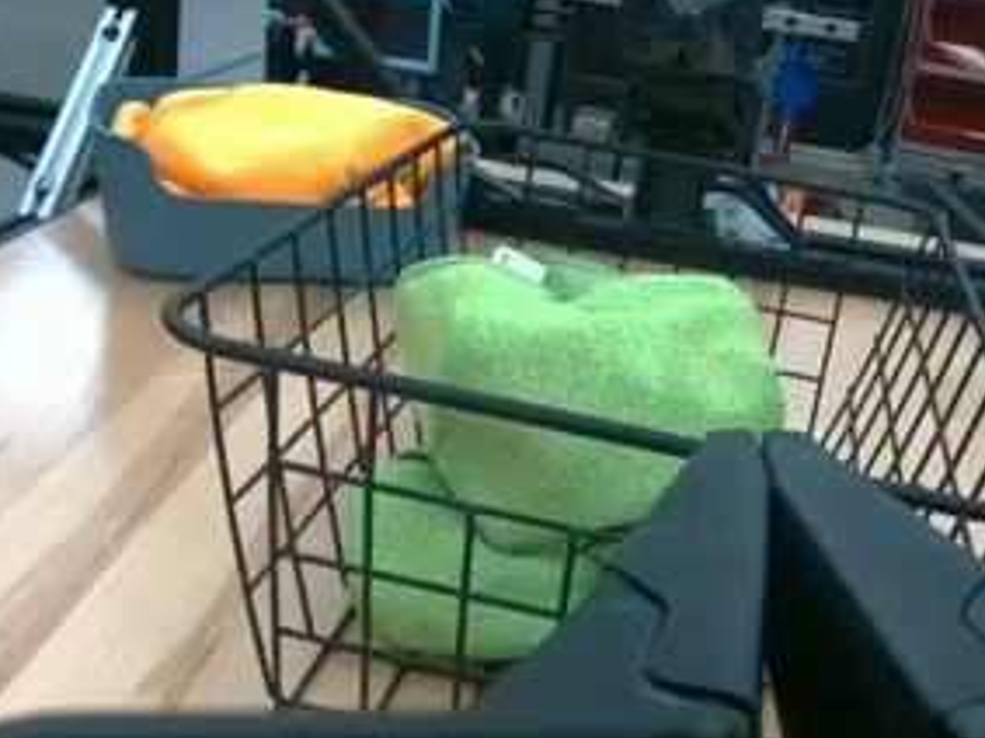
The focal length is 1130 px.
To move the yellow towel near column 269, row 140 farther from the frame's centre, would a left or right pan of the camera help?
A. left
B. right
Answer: B.
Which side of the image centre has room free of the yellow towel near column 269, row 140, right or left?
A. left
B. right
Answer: B.
